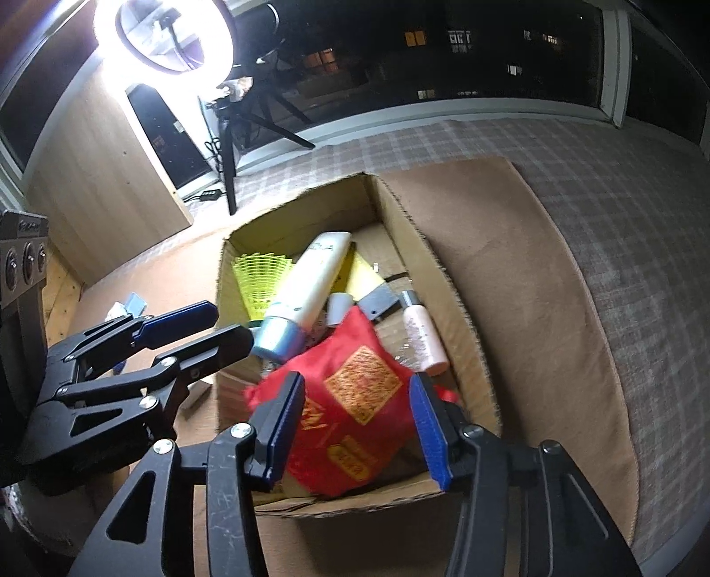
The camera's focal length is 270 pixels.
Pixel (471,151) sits 329 millimeters from the camera.
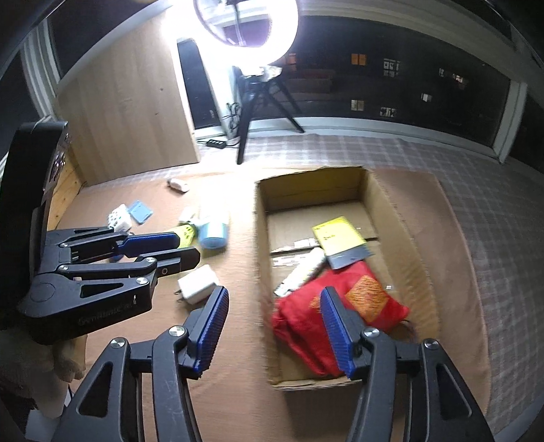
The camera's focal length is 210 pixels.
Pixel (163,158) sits 492 millimeters from the camera.
